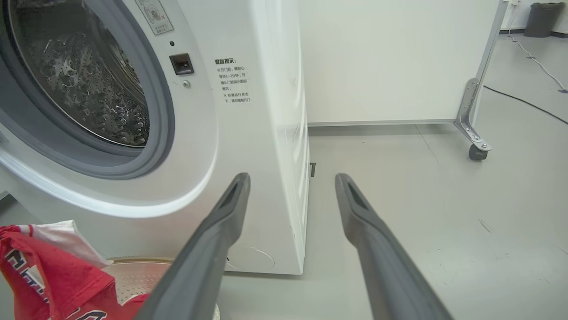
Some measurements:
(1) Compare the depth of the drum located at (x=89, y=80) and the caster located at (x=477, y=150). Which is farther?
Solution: caster
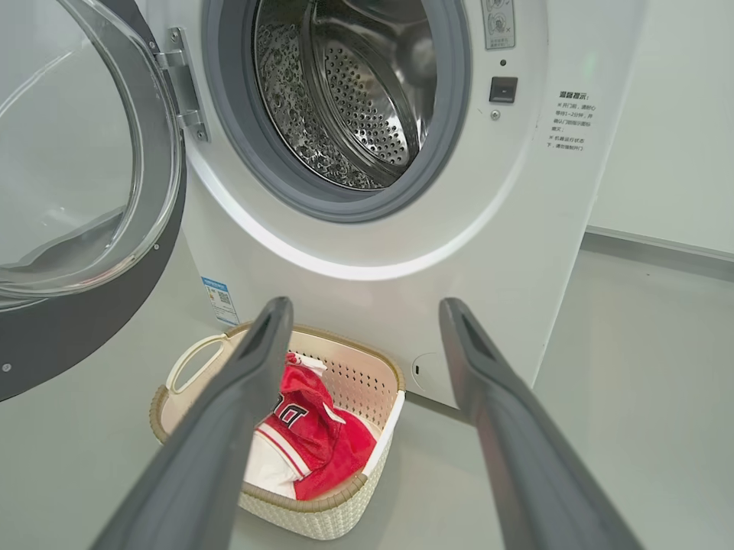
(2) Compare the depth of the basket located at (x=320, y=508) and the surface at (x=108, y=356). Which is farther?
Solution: surface at (x=108, y=356)
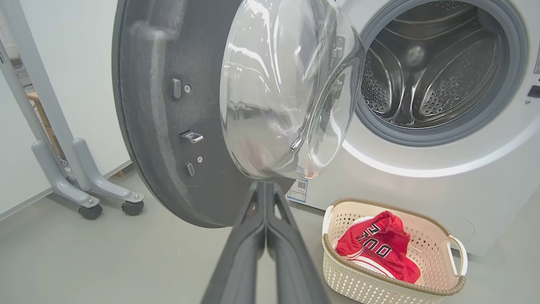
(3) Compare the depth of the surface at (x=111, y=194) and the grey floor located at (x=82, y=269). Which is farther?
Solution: surface at (x=111, y=194)
